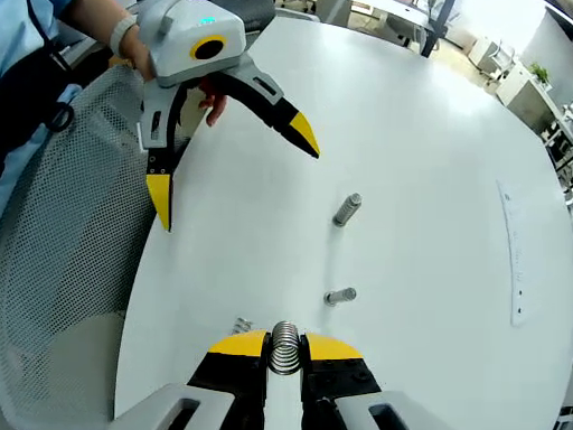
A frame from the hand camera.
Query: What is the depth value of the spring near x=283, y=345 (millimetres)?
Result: The spring near x=283, y=345 sits 96 millimetres from the camera.
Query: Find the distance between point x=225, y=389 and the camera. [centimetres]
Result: Point x=225, y=389 sits 5.9 centimetres from the camera.
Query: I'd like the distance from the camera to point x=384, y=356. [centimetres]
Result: From the lens, point x=384, y=356 is about 22.0 centimetres away.
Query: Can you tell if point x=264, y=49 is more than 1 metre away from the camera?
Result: no
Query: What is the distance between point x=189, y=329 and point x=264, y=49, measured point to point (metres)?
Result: From point x=189, y=329 to point x=264, y=49 it is 0.524 metres.
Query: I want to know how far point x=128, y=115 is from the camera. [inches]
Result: Point x=128, y=115 lies at roughly 8.7 inches from the camera.
